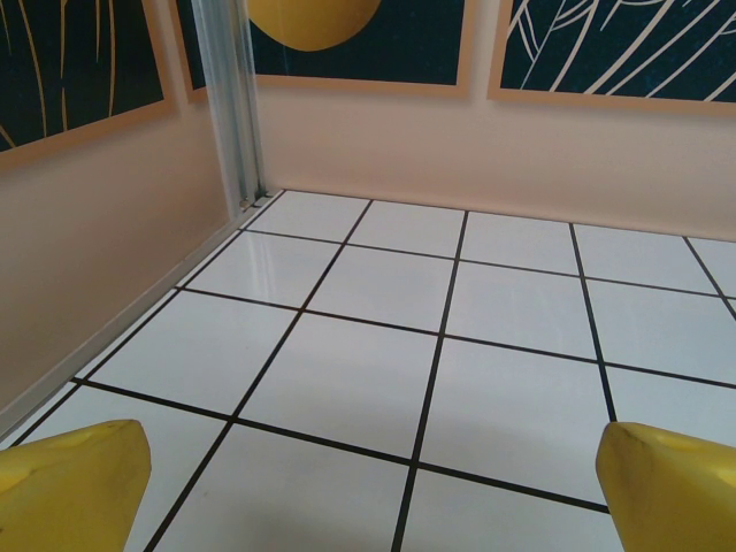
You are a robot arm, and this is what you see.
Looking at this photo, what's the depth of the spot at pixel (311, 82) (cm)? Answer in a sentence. The distance from the camera to the spot at pixel (311, 82) is 48.4 centimeters.
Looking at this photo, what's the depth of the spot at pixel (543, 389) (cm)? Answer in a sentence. The distance from the camera to the spot at pixel (543, 389) is 26.4 centimeters.
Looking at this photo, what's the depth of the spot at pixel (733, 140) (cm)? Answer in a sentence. The distance from the camera to the spot at pixel (733, 140) is 40.3 centimeters.
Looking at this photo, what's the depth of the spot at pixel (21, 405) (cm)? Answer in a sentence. The distance from the camera to the spot at pixel (21, 405) is 24.6 centimeters.
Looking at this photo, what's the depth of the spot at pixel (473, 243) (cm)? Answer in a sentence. The distance from the camera to the spot at pixel (473, 243) is 41.0 centimeters.
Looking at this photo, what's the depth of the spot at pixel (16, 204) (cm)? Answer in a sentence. The distance from the camera to the spot at pixel (16, 204) is 29.5 centimeters.
